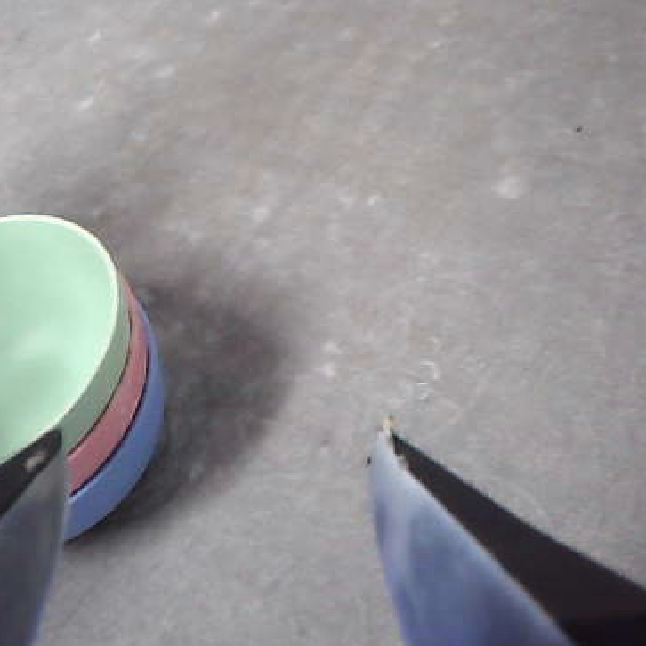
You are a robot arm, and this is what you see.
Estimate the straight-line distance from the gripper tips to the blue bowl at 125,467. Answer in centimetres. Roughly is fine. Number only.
23
